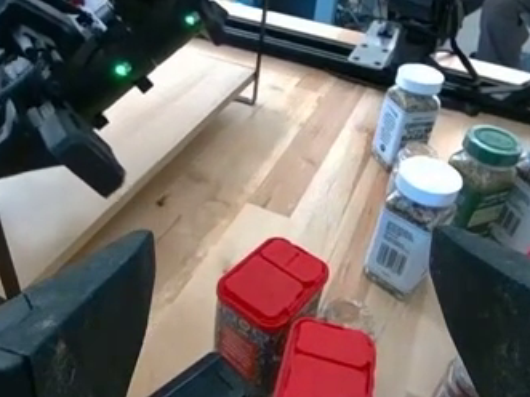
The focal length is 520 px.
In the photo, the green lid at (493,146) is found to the right of the gripper.
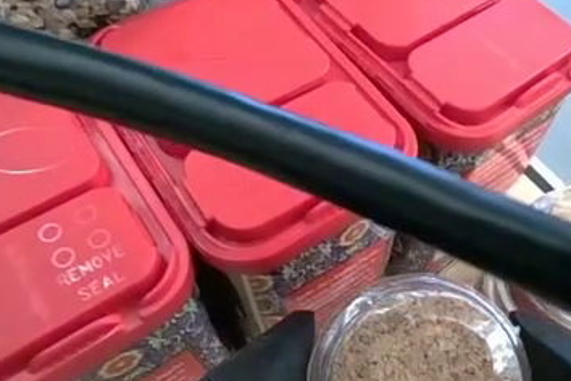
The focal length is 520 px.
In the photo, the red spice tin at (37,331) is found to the left of the gripper.
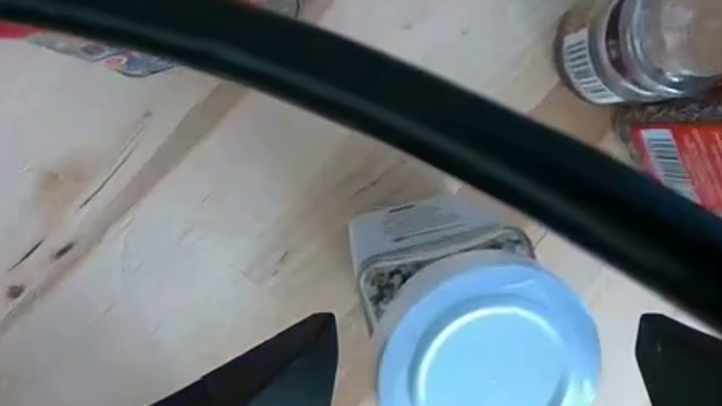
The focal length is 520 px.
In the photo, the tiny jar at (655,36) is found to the right of the gripper.
